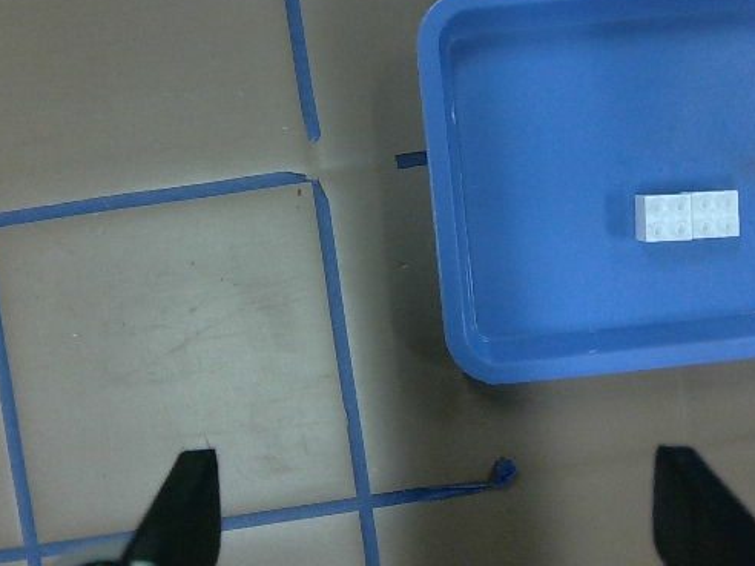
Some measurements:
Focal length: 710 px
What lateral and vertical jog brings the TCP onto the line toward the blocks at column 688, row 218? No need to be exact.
Lining up the fingers on the blocks at column 688, row 218 means moving them 8 inches right and 0 inches up.
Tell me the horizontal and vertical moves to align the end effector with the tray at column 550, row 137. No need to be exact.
Getting the TCP in line with the tray at column 550, row 137 takes 4 inches right and 3 inches up.
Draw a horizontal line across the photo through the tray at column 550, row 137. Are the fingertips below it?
Yes.
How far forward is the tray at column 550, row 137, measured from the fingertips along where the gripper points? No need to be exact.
The along-axis distance from the fingertips to the tray at column 550, row 137 works out to 14 inches.
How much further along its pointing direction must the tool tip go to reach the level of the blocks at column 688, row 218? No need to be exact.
The along-axis distance from the fingertips to the blocks at column 688, row 218 works out to 13 inches.
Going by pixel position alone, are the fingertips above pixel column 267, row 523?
Yes.
